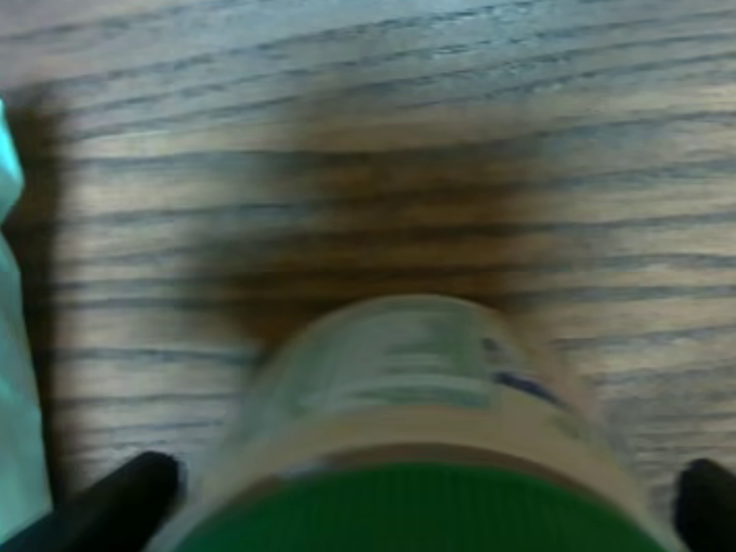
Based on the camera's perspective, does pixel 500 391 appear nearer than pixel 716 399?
Yes

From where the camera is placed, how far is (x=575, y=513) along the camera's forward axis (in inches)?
2.56

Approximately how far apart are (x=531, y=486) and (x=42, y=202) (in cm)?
9.7

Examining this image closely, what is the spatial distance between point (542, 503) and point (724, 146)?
0.08 metres

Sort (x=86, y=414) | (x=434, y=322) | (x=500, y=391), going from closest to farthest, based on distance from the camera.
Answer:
1. (x=500, y=391)
2. (x=434, y=322)
3. (x=86, y=414)

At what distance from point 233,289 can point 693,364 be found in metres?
0.09

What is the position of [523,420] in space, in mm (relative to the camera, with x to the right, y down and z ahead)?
(19, 17, 79)

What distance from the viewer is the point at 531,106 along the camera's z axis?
0.11 meters

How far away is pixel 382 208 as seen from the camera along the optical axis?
118mm

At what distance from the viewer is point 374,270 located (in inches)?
4.75

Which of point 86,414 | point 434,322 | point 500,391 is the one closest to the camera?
point 500,391

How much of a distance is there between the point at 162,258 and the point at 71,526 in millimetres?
56

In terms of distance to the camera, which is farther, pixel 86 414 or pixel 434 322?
pixel 86 414

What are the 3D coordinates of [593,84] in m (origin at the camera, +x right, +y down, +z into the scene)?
(0.039, -0.033, 0.110)

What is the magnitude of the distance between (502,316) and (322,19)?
0.06 m

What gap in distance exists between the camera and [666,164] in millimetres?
112

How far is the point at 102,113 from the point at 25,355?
0.04m

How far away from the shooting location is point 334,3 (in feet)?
0.36

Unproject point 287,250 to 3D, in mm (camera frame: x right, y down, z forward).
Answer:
(-14, -5, 121)

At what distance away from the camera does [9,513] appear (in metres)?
0.11

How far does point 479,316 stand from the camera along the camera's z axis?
11.6 centimetres

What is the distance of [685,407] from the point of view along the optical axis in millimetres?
123

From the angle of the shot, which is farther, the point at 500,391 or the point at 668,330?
the point at 668,330
